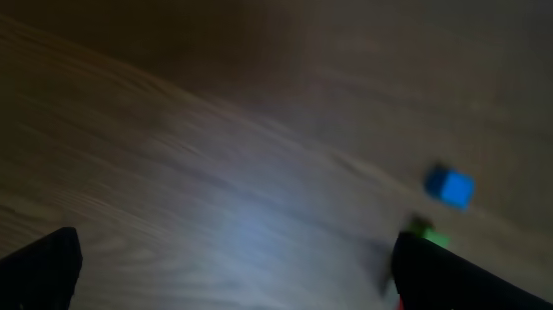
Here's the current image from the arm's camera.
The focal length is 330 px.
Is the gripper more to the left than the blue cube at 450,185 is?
Yes
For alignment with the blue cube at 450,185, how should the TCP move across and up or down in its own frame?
Right: 202 mm, then down: 116 mm
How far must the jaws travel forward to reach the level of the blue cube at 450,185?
203 mm
